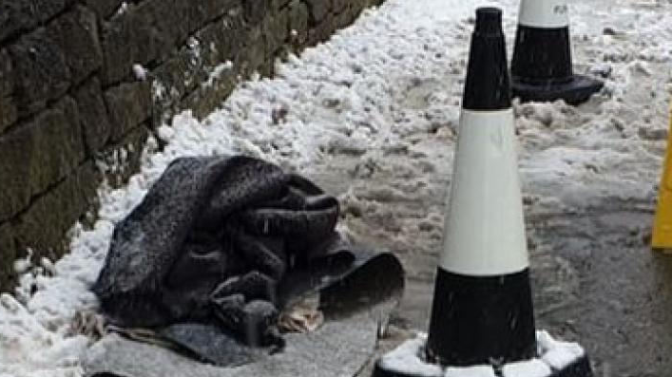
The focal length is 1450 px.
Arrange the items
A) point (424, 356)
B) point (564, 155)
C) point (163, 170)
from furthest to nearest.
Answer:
point (564, 155) > point (163, 170) > point (424, 356)

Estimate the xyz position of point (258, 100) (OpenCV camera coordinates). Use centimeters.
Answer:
(-36, -41, 673)

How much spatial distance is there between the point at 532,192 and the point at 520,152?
582 millimetres

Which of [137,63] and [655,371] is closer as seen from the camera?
[655,371]

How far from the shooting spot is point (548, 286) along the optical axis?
4913 millimetres

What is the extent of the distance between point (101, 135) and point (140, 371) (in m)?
1.24

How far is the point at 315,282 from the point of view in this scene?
462cm

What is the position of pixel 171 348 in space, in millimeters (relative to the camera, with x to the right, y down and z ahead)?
(-474, 464, 4228)

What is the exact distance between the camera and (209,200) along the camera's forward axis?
4558mm

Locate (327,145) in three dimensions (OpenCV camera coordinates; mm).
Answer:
(-37, -188, 6403)

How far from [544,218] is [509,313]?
1.62 metres

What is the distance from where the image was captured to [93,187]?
16.3 feet

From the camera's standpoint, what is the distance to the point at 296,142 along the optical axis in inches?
250

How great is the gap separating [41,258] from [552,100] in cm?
342

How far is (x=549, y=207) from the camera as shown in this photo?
5.72m

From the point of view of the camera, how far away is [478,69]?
3.96 m

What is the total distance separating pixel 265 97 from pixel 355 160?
0.75m

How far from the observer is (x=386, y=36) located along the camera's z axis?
8556 mm

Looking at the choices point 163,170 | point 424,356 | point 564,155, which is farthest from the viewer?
point 564,155

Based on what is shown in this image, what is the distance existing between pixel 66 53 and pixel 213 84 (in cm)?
162

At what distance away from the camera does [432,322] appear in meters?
4.06

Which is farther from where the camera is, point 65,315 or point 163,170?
point 163,170
